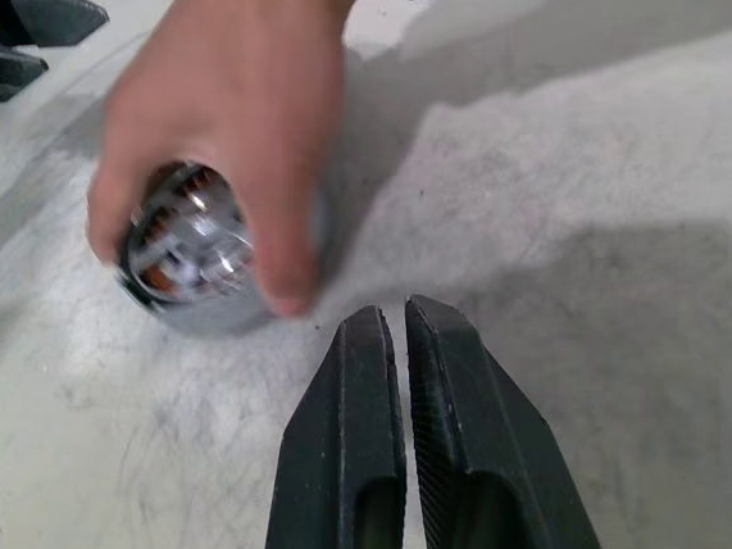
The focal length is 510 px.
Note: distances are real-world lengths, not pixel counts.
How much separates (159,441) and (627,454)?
0.128 m

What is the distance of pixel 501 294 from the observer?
13.6 centimetres

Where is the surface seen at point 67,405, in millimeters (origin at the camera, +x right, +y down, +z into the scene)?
(-108, 48, 178)

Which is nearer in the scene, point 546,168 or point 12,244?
point 546,168

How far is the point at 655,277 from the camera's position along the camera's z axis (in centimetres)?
12.2

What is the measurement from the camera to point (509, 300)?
0.440 feet

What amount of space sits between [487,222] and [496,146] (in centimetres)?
2.9

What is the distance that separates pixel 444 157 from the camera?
0.169 meters

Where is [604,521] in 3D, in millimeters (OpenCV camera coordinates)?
(46, 48, 98)

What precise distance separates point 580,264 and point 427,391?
0.256 ft

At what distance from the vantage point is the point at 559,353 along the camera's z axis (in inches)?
4.77

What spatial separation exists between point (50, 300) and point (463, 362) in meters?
0.211

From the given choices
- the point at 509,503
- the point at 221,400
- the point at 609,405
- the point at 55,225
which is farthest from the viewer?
the point at 55,225

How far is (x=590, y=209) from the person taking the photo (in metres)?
0.139

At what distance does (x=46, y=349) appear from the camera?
0.659 ft

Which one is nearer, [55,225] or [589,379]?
[589,379]

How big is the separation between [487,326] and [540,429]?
0.221 feet

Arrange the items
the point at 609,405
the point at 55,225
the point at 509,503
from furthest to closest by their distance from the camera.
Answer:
the point at 55,225 → the point at 609,405 → the point at 509,503

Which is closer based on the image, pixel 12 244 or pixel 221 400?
pixel 221 400

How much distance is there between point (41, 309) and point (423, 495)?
0.208 m

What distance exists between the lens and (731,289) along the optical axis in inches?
4.51

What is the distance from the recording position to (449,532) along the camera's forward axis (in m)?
0.063

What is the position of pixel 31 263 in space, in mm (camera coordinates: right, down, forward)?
(-164, -5, 240)
